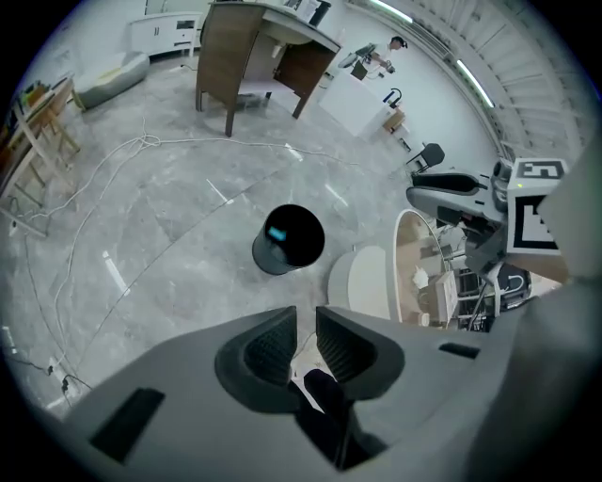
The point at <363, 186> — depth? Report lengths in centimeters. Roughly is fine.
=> 118 cm
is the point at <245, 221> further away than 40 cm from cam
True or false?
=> true
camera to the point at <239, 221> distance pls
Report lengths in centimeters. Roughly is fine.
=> 61 cm
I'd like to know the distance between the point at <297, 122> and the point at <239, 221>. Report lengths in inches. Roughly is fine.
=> 43 in
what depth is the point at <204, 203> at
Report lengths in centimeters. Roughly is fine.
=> 56 cm
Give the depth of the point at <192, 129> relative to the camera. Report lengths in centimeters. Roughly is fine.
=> 61 cm
